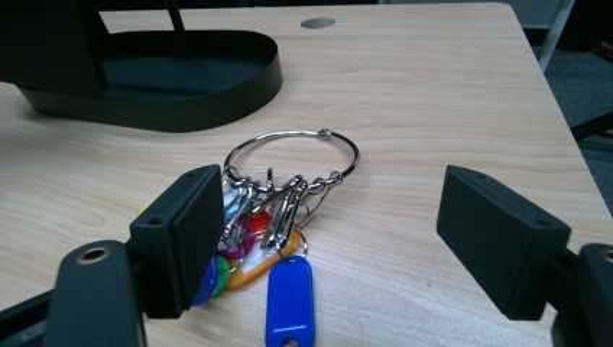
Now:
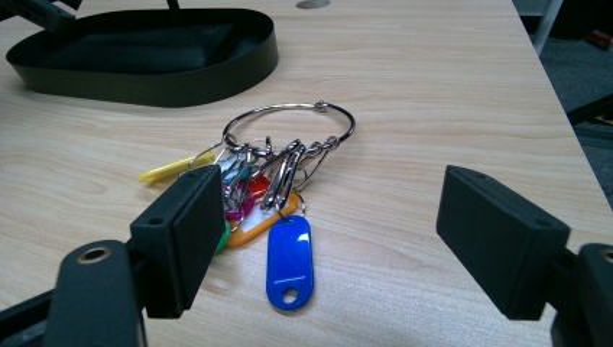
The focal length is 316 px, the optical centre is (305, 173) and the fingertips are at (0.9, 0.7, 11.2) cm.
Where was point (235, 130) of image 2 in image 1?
[237, 160]
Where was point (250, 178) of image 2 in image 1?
[251, 214]
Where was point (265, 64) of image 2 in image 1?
[268, 88]
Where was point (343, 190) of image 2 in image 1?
[346, 227]
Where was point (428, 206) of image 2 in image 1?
[434, 246]
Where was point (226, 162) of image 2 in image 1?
[227, 195]
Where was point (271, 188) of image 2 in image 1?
[272, 225]
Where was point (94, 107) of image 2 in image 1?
[97, 131]
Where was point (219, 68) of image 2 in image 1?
[222, 94]
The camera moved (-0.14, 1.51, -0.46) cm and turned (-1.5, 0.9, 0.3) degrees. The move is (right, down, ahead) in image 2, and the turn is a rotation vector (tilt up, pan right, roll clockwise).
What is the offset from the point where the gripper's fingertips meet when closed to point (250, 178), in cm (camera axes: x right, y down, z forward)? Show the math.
Same point in image 1: (251, 214)
Lens distortion: small
With the camera's turn undone = (251, 214) rotated by (1.5, -0.9, -0.3) degrees = (246, 206)
Disparity in y = 206 − 178 = 28 px
Pixels from centre = 206 − 173 = 33 px
Depth = (focal length × move down − pixels from centre × move ahead) ÷ disparity = (316 × 1.51 − 33 × (-0.46)) ÷ 28 = (477.16 − (-15.18)) ÷ 28 = 492.34 ÷ 28 = 17.6 cm
Right of the camera = (x − centre x) × depth ÷ focal length = (250 − 305) × 17.6 ÷ 316 = -3.1 cm
Down from the camera = (y − centre y) × depth ÷ focal length = (178 − 173) × 17.6 ÷ 316 = 0.3 cm
From the fingertips = (right, down, depth) − fingertips = (-3.1, 0.3, 17.6) − (0.9, 0.7, 11.2) = (-4.0, -0.4, 6.4) cm
If I closed now, would that point be between the fingertips? no
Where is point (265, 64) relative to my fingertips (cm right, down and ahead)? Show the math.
Same point in image 1: (268, 88)
Lens distortion: small
With the camera's turn undone = (268, 88) rotated by (1.5, -0.9, -0.3) degrees = (262, 79)
Disparity in y = 79 − 64 = 15 px
Pixels from centre = 79 − 173 = -94 px
Depth = (focal length × move down − pixels from centre × move ahead) ÷ disparity = (316 × 1.51 − (-94) × (-0.46)) ÷ 15 = (477.16 − 43.24) ÷ 15 = 433.92 ÷ 15 = 28.9 cm
Right of the camera = (x − centre x) × depth ÷ focal length = (265 − 305) × 28.9 ÷ 316 = -3.7 cm
Down from the camera = (y − centre y) × depth ÷ focal length = (64 − 173) × 28.9 ÷ 316 = -10.0 cm
From the fingertips = (right, down, depth) − fingertips = (-3.7, -10.0, 28.9) − (0.9, 0.7, 11.2) = (-4.6, -10.7, 17.7) cm
If I closed now, would that point be between the fingertips? no
